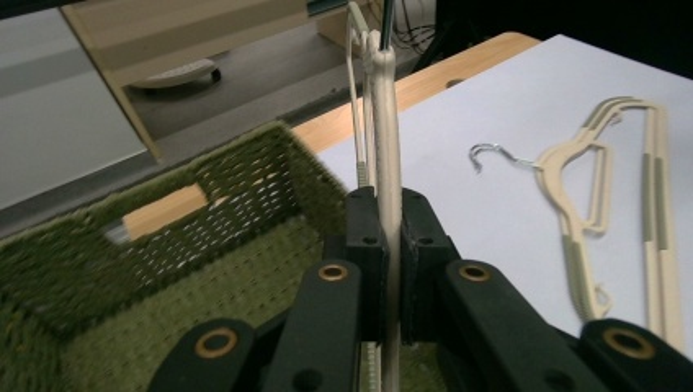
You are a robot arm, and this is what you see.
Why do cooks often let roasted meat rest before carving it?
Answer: Resting helps the meat keep more of its juices when it is cut.
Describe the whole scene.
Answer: A black gripper is holding a cream-coloured item upright in the middle of the view. A green basket is on the left, and a cream hanger with a metal hook lies on the right. Part of a room with a grey floor can be seen behind them.
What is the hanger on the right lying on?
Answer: It is lying on a flat white surface with a wooden edge showing behind it.
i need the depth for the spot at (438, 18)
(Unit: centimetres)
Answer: 154.7
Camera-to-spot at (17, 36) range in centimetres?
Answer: 97.7
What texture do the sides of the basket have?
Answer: A woven texture with small gaps
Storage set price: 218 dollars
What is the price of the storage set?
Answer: 218 dollars
